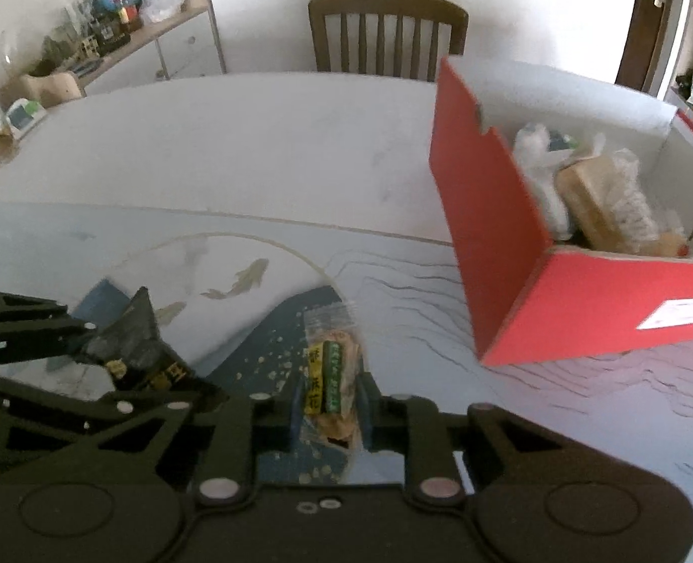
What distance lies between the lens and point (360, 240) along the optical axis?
0.277 meters

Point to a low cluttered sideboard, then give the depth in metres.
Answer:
(138, 45), 0.688 metres

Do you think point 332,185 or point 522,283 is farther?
point 332,185

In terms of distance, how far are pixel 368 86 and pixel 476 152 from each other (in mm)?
294

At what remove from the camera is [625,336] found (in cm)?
18.5

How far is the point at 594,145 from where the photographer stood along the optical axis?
0.243 metres

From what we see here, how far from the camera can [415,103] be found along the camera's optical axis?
0.405 meters

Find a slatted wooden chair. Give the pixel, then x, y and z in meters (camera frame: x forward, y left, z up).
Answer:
(388, 4), at (0.824, -0.124, 0.768)

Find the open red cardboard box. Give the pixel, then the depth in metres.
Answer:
[514,231], 0.160 metres

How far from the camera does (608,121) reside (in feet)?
0.892

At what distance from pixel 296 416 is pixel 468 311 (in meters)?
0.161

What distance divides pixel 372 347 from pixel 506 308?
86mm

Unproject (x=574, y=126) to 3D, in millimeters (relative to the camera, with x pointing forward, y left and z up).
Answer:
(283, -217, 147)

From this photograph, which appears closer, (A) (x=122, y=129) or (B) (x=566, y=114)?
(B) (x=566, y=114)

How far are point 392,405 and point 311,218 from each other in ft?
0.695

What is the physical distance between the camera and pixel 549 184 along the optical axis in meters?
0.227

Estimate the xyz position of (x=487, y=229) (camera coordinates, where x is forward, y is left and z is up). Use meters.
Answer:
(0.195, -0.078, 0.029)

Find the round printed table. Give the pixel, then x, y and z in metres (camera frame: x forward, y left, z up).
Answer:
(238, 151), at (0.360, 0.110, 0.136)

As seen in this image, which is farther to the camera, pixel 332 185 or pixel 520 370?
pixel 332 185

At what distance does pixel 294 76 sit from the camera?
469 mm

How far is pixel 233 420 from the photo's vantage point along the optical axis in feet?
0.273
